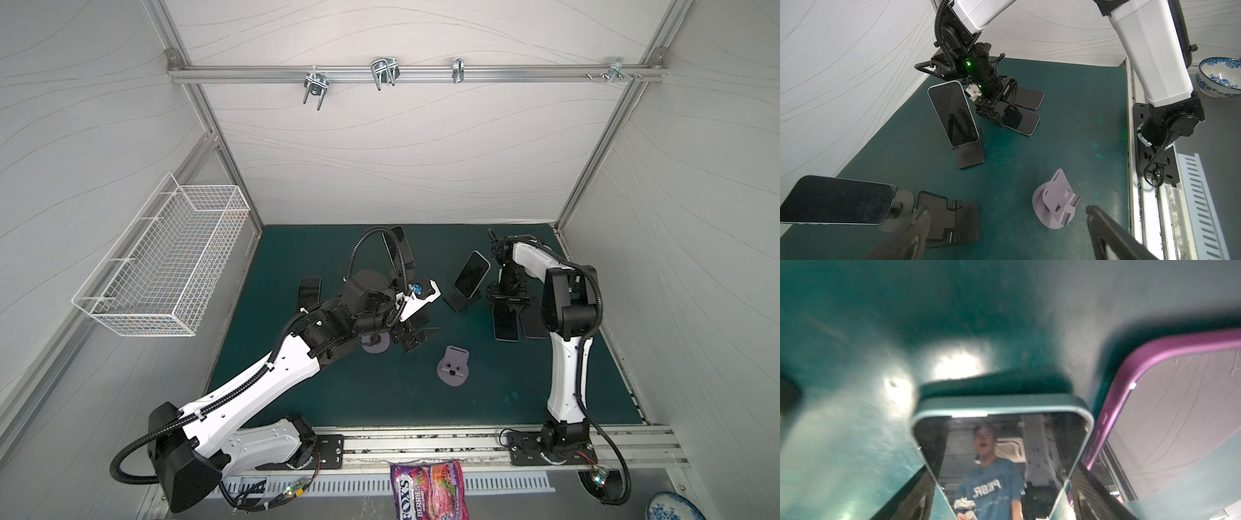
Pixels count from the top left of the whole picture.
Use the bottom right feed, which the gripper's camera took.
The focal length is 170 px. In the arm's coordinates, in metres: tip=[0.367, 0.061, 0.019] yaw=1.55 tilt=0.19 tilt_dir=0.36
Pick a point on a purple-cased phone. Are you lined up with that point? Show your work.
Purple-cased phone: at (1164, 411)
Spot straight below the gripper: (1001, 471)
Error right in the image: about 0.072 m
Error up in the image: about 0.039 m
Image right, in the arm's axes = (cos(yaw), sin(yaw)) = (cos(1.55), sin(1.55)) = (0.021, 1.000)
Image up, in the arm's axes = (-sin(yaw), cos(yaw)) = (-1.000, 0.021)
Move = error right * image right + error up * image up = 0.072 * (0.021, 1.000) + 0.039 * (-1.000, 0.021) = (-0.037, 0.073) m
Target = tip + move = (0.367, 0.061) + (-0.037, 0.073) = (0.330, 0.134) m
Length of the move = sqrt((-0.037)^2 + 0.073^2) = 0.082 m
Lined up (within 0.02 m)? 0.082 >= 0.02, so no
